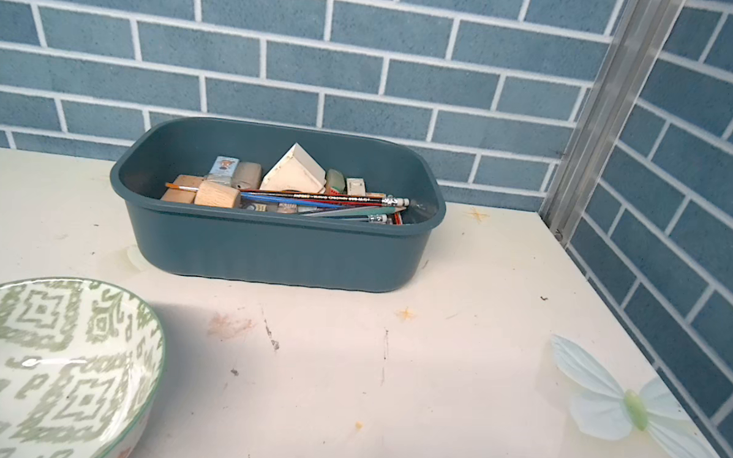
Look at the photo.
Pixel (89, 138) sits 47.4 cm from the camera.
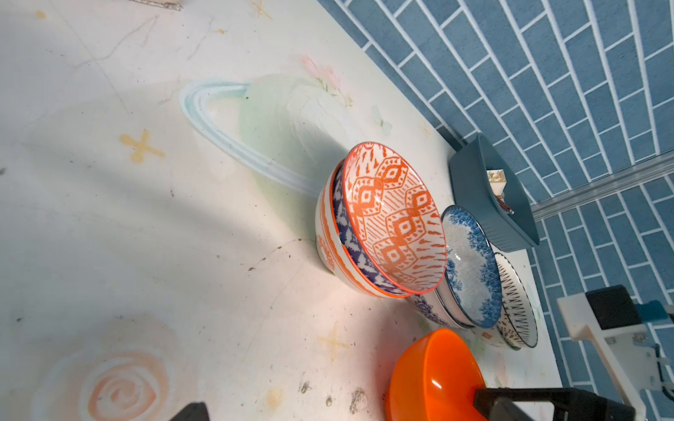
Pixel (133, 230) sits 17.1 cm from the camera.
